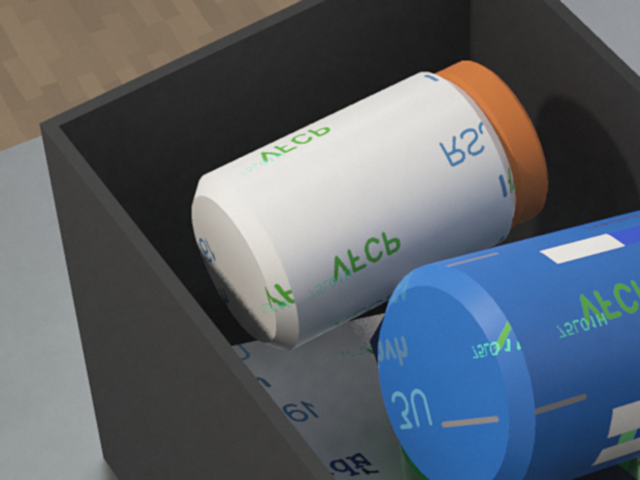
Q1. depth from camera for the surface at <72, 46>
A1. 2.33 m

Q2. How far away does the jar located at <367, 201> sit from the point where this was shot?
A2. 0.82 m

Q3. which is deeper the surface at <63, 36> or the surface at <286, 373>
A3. the surface at <63, 36>

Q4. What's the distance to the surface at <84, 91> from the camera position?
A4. 2.29 m

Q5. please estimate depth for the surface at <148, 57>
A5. 2.32 m

